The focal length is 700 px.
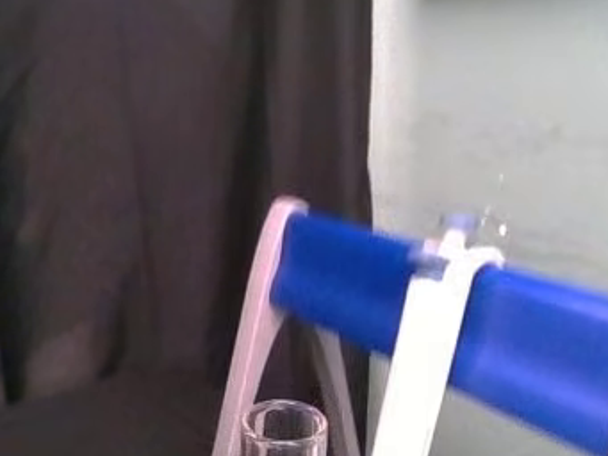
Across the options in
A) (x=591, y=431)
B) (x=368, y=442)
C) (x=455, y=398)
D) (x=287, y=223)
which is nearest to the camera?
(x=591, y=431)

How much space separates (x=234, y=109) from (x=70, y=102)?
7.92 inches

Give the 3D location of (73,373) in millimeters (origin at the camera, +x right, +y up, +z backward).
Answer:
(-280, -177, -823)

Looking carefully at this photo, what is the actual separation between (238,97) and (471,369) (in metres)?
0.56

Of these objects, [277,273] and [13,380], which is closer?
[277,273]

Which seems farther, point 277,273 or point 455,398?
point 455,398

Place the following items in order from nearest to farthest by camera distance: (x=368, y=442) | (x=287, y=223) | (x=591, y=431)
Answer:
(x=591, y=431) < (x=287, y=223) < (x=368, y=442)

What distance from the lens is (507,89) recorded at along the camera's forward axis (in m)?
0.82

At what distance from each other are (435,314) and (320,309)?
0.13 meters

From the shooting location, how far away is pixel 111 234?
0.81 metres

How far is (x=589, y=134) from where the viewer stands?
0.75 m

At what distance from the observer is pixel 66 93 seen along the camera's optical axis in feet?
2.44

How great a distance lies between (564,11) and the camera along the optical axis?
75.2 centimetres

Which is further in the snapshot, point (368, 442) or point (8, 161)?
point (368, 442)

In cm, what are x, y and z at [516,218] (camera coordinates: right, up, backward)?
(24.0, 1.0, -83.7)

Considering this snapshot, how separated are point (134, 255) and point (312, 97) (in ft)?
0.97

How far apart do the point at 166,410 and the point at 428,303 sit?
0.49m

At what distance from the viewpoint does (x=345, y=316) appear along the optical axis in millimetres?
456

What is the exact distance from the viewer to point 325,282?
472mm

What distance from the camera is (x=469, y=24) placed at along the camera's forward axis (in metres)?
0.84

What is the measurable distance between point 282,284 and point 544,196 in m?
0.41

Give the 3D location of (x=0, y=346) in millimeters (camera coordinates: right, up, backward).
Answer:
(-343, -134, -757)

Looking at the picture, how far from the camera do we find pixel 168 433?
0.72 m
